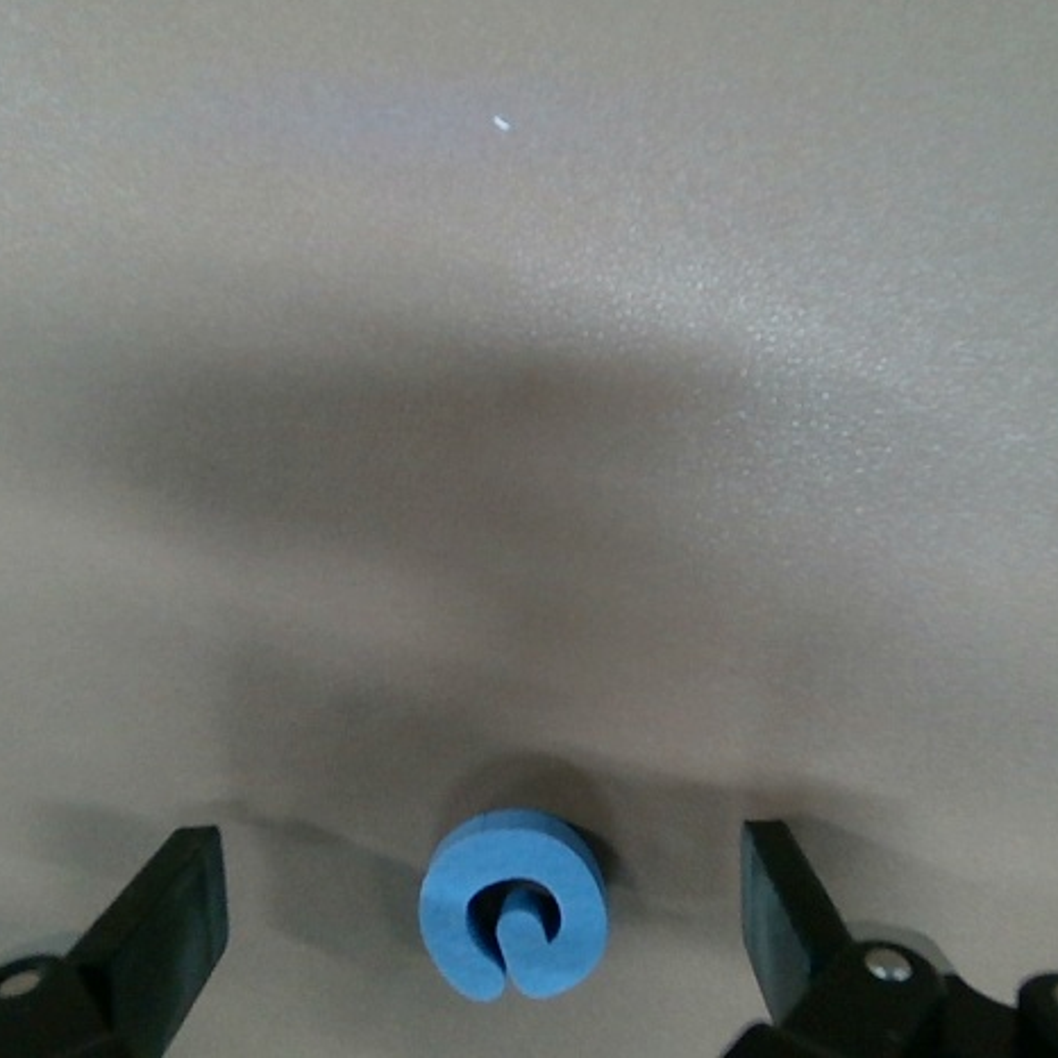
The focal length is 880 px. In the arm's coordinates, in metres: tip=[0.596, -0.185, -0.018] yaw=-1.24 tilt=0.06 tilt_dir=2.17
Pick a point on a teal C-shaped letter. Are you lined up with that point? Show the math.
Teal C-shaped letter: pixel (516, 904)
Where the gripper would land: (485, 836)
Offset right in the picture ~ 0.008 m
Offset up in the picture ~ 0.001 m
Picture right, in the arm's axes = (cos(yaw), sin(yaw)) = (cos(-1.24), sin(-1.24)) = (0.325, -0.946)
Picture up, in the arm's axes = (-sin(yaw), cos(yaw)) = (0.946, 0.325)
Move = offset right * picture right + offset up * picture up = 0.008 * (0.325, -0.946) + 0.001 * (0.946, 0.325) = (0.004, -0.007) m
Target = tip + move = (0.596, -0.185) + (0.004, -0.007) = (0.600, -0.192) m
Distance to move = sqrt(0.004**2 + (-0.007)**2) = 0.008 m
Lined up (within 0.02 m)? 0.008 < 0.02, so yes
